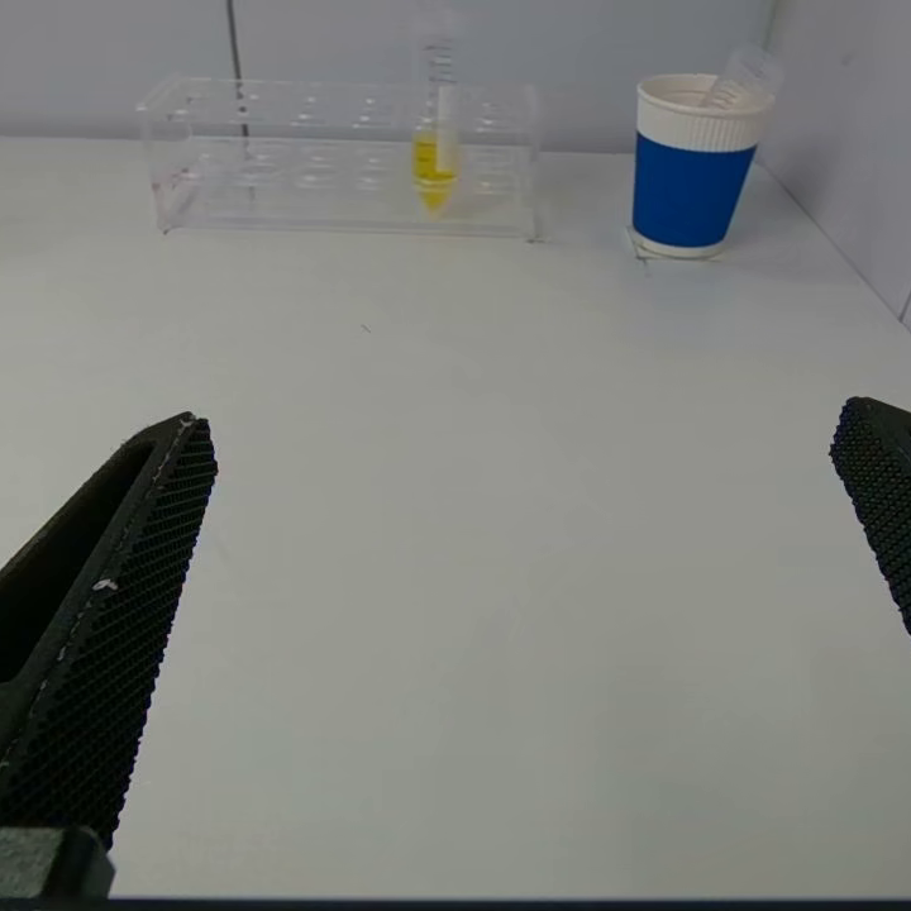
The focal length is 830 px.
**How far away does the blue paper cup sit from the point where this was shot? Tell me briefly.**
The blue paper cup is at a depth of 45.3cm.

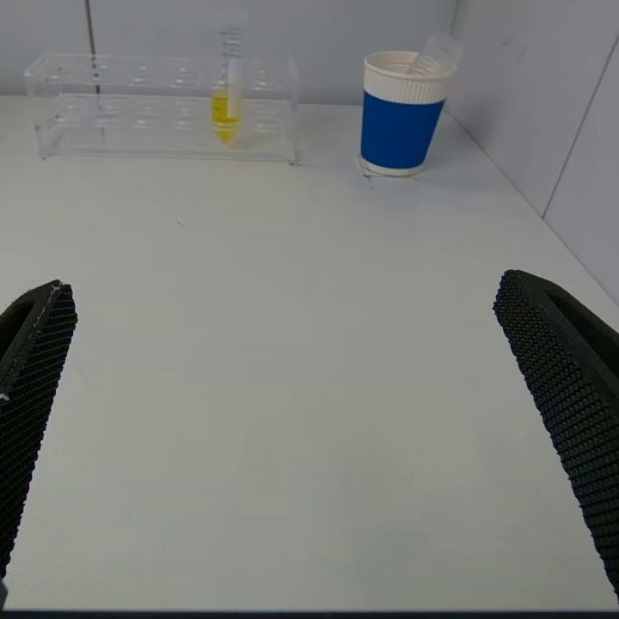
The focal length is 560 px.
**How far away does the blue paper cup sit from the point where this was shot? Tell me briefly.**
The blue paper cup is at a depth of 45.3cm.

